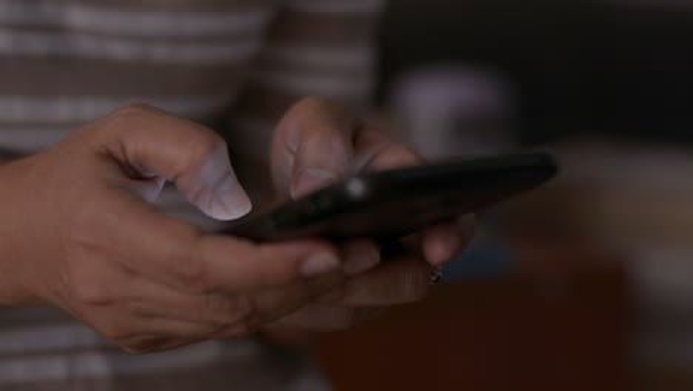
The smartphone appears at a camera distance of 751 mm.
